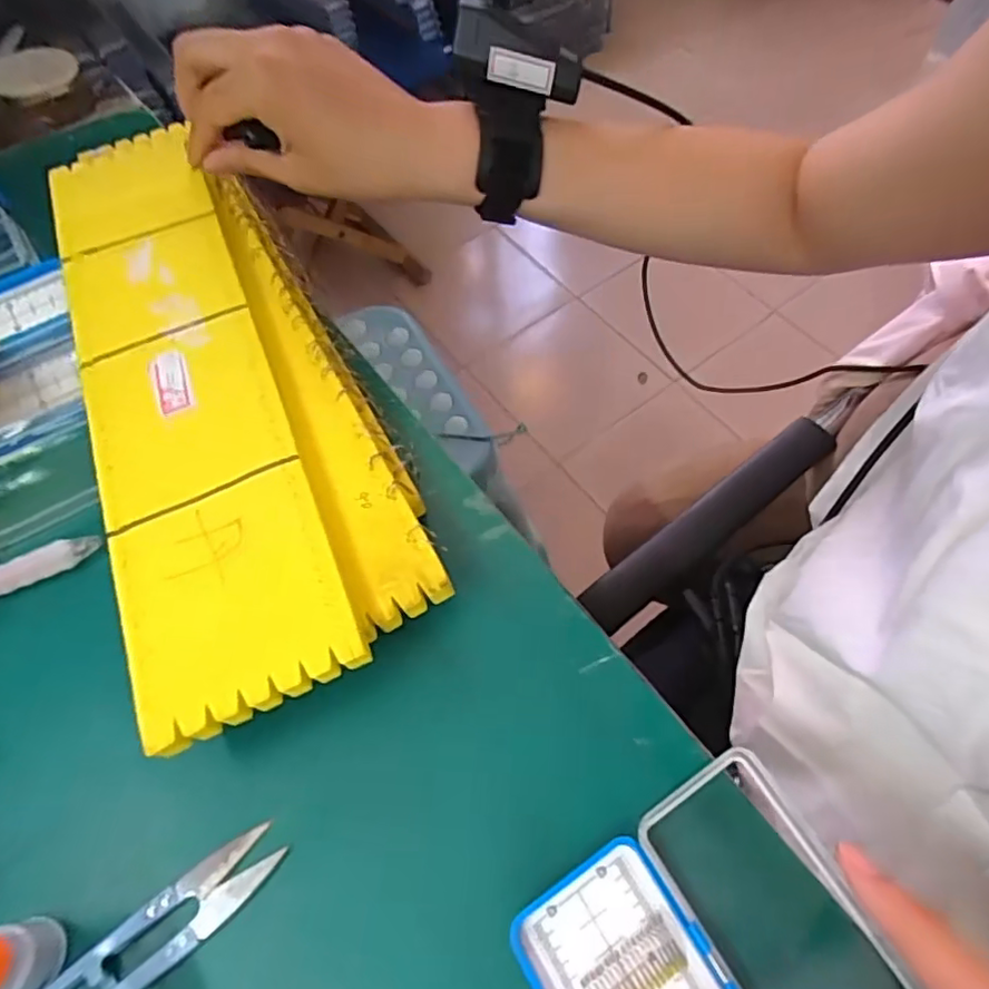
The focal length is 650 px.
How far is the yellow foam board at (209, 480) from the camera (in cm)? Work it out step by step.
Edges: (78, 157), (269, 712)
Actual size ≈ 27.8 cm
Size in pixels = sqrt((269 - 78)^2 + (712 - 157)^2) = 587 px
Depth = focal length * actual size / size in pixels = 650 * 27.8 / 587 = 30.8 cm
